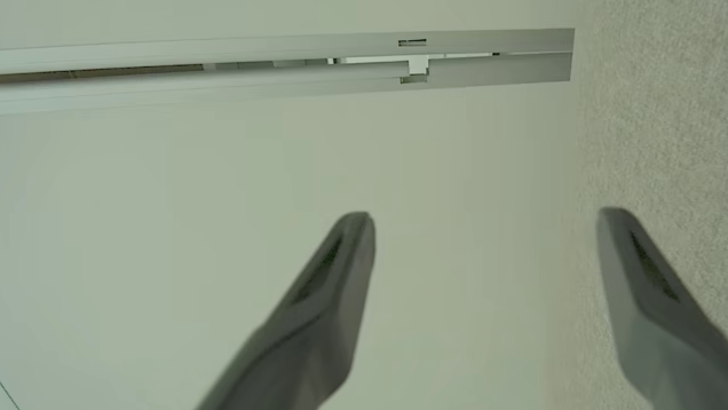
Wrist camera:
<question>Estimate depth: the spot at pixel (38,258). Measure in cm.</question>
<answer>About 95.7 centimeters.</answer>
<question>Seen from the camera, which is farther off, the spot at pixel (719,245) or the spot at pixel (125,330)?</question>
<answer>The spot at pixel (125,330).</answer>
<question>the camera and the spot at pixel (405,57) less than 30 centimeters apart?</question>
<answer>No.</answer>
